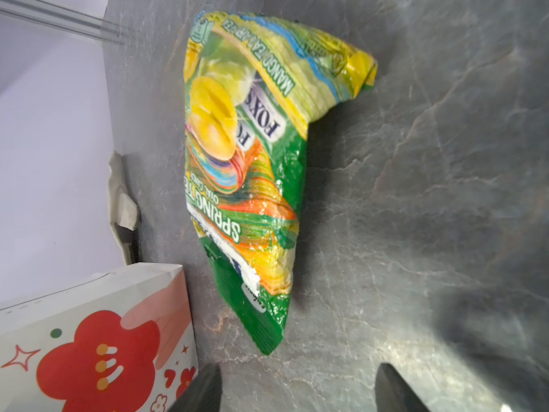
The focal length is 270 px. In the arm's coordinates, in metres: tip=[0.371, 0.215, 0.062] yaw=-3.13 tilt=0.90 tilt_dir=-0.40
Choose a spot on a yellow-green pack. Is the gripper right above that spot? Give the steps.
Yellow-green pack: at (270, 72)
Going straight down, the gripper lands at: (373, 328)
Offset right in the picture ≈ -0.025 m
Offset up in the picture ≈ 0.103 m
Picture right, in the arm's axes = (cos(yaw), sin(yaw)) = (cos(-3.13), sin(-3.13)) = (-1.000, -0.012)
Picture up, in the arm's axes = (-sin(yaw), cos(yaw)) = (0.012, -1.000)
Move = offset right × picture right + offset up × picture up = -0.025 × (-1.000, -0.012) + 0.103 × (0.012, -1.000) = (0.026, -0.103) m
Target = tip + move = (0.371, 0.215) + (0.026, -0.103) = (0.397, 0.112) m
Length of the move = √(0.026² + (-0.103)²) = 0.106 m
Lined up (within 0.02 m)? 0.106 ≥ 0.02, so no
